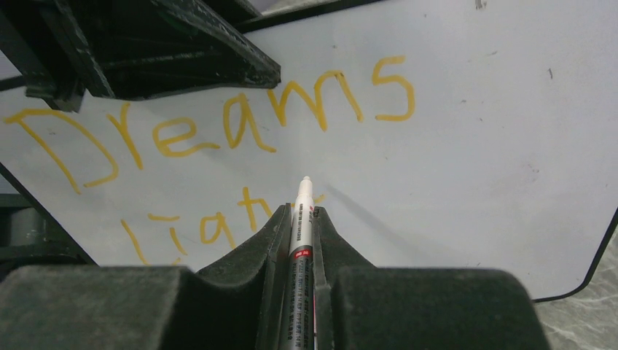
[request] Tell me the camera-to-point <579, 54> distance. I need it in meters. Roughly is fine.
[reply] 0.17
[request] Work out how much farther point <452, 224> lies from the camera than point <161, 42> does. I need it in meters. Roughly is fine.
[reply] 0.10
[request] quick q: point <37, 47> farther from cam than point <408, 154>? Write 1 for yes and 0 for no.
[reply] 0
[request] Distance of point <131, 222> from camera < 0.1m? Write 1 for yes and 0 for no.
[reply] 0
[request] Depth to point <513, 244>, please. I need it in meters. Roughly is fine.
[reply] 0.26
